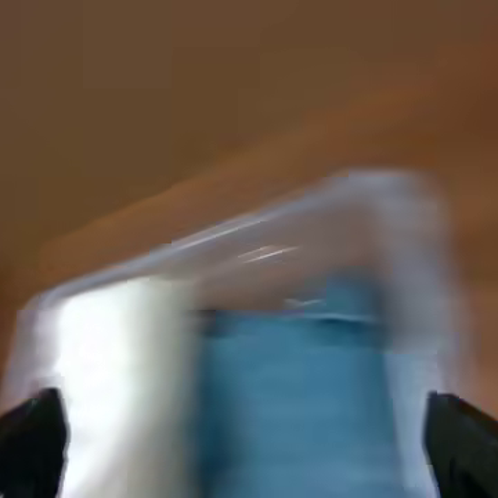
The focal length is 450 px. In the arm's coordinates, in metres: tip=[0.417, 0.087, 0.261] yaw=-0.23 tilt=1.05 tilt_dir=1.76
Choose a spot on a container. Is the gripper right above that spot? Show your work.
Container: at (360, 223)
Where the gripper would land: (495, 461)
Gap right in the image ≈ -0.072 m
Gap up in the image ≈ 0.204 m
Image right, in the arm's axes = (cos(yaw), sin(yaw)) = (cos(-0.23), sin(-0.23)) = (0.974, -0.228)
Image up, in the arm's axes = (-sin(yaw), cos(yaw)) = (0.228, 0.974)
Move = gap right × image right + gap up × image up = -0.072 × (0.974, -0.228) + 0.204 × (0.228, 0.974) = (-0.024, 0.215) m
Goal = tip + move = (0.417, 0.087) + (-0.024, 0.215) = (0.393, 0.302) m
Length of the move = √((-0.024)² + 0.215²) = 0.216 m
Lined up (within 0.02 m)? 0.216 ≥ 0.02, so no
